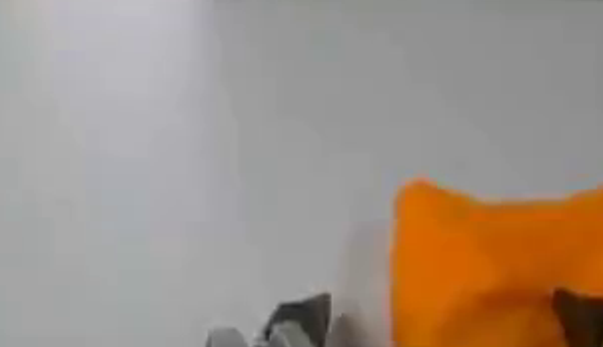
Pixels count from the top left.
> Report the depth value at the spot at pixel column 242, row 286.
Estimated at 0.257 meters.
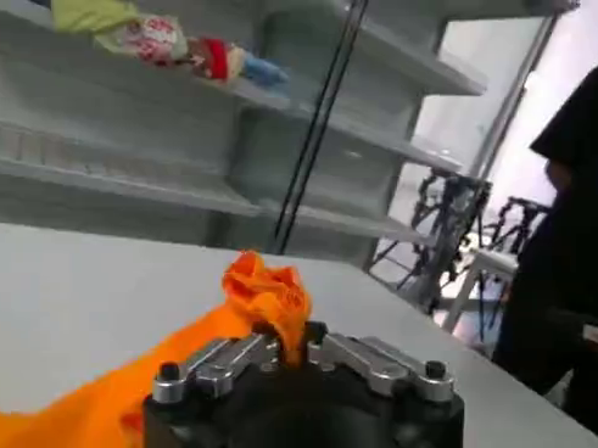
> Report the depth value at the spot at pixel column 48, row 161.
Estimated at 1.021 meters.
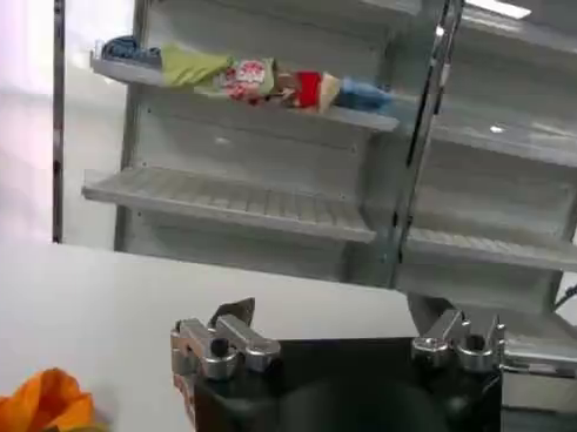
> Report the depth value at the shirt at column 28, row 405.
Estimated at 0.310 meters.
